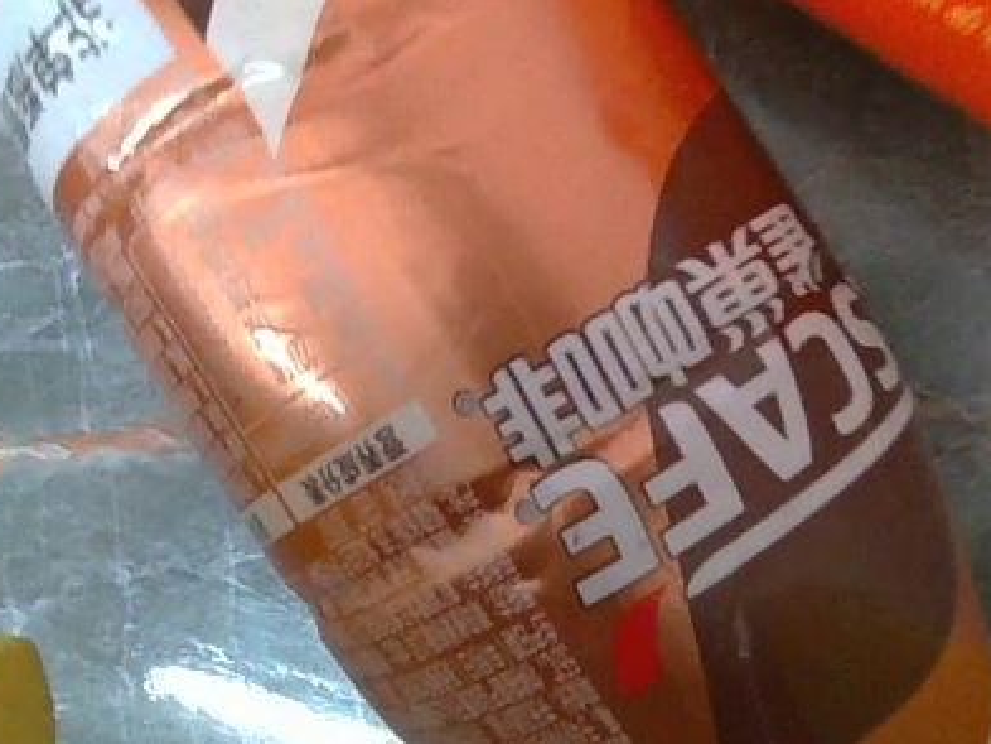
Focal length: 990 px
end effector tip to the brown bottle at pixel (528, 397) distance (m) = 0.04
